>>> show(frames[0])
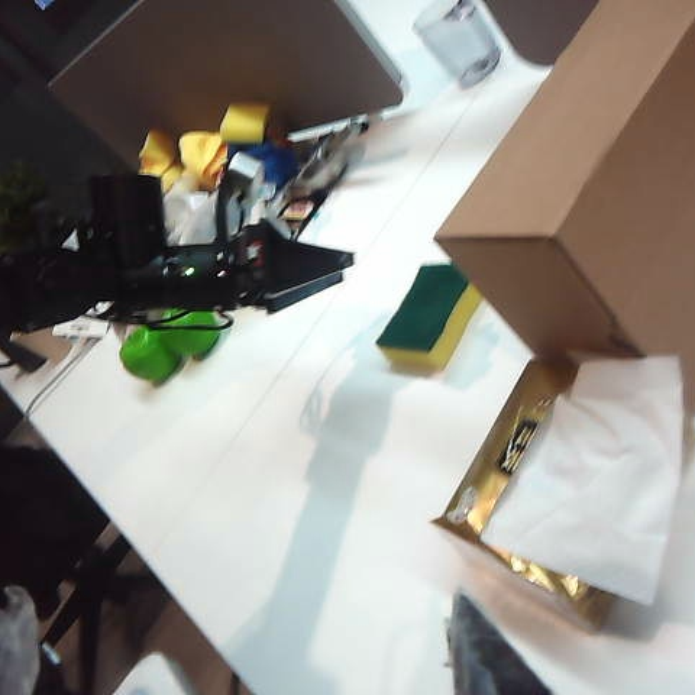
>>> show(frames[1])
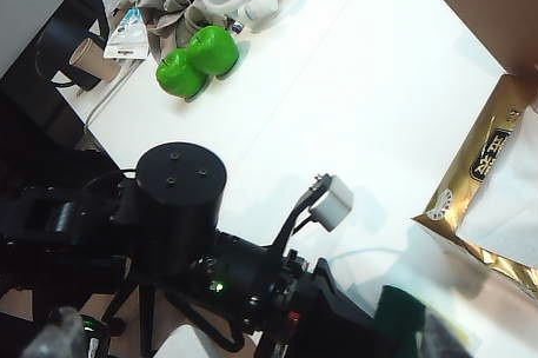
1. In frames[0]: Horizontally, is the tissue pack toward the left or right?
right
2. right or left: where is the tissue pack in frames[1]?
right
